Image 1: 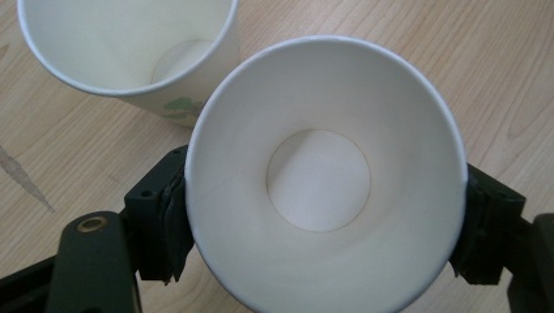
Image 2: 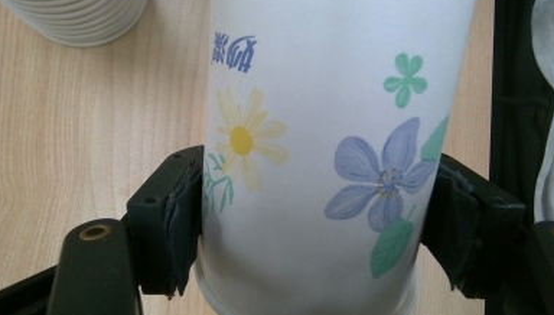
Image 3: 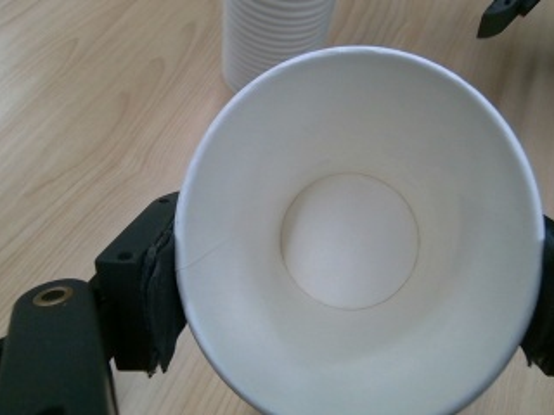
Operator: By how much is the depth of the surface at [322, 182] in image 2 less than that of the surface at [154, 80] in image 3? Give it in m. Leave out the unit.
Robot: 0.23
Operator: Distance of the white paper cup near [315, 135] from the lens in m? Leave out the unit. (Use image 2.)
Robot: 0.06
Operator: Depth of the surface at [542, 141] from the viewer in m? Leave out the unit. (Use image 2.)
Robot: 0.21
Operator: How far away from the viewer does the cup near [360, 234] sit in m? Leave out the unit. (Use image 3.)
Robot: 0.12
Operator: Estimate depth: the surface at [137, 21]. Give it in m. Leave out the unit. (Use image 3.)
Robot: 0.31
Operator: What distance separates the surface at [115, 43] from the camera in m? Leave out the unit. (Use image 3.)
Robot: 0.30
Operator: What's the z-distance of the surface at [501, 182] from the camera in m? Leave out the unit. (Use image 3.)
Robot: 0.08
